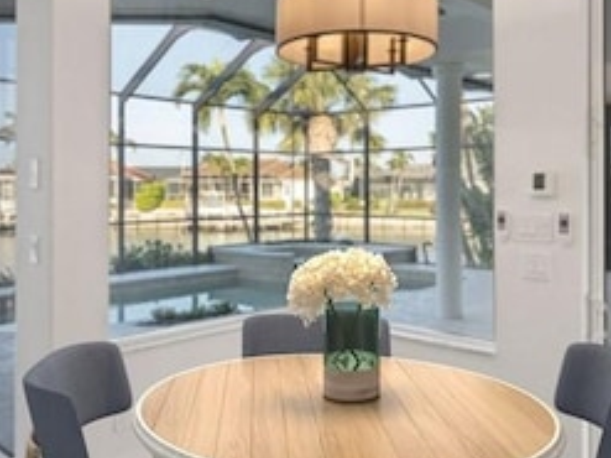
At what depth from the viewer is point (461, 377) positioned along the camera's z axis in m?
2.16

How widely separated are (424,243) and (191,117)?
1.49 meters

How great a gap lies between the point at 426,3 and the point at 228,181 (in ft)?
7.45

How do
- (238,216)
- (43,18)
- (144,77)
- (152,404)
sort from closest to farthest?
(152,404) < (43,18) < (144,77) < (238,216)

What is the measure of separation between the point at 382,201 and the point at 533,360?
1.47 meters

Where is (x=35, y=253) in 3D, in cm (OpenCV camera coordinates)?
(-118, 10, 293)

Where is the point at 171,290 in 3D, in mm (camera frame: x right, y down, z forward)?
(-714, 315, 3605)

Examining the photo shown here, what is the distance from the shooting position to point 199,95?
3835mm

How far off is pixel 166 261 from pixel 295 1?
202cm

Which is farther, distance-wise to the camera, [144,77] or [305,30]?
[144,77]

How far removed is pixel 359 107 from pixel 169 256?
1.48 meters

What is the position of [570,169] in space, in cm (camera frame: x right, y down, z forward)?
(109, -26, 278)

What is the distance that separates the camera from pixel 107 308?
3.04 metres

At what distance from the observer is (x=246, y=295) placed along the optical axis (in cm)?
397

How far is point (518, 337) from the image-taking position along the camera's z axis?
298cm

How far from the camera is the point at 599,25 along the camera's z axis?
8.99 ft

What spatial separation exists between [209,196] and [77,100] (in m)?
1.24

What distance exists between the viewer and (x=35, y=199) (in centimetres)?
292

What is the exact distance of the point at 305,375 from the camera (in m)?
2.17

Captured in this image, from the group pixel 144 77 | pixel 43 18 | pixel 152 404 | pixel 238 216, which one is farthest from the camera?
pixel 238 216

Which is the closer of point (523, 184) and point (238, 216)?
point (523, 184)

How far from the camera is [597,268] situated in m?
2.80

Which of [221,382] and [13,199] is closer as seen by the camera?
[221,382]
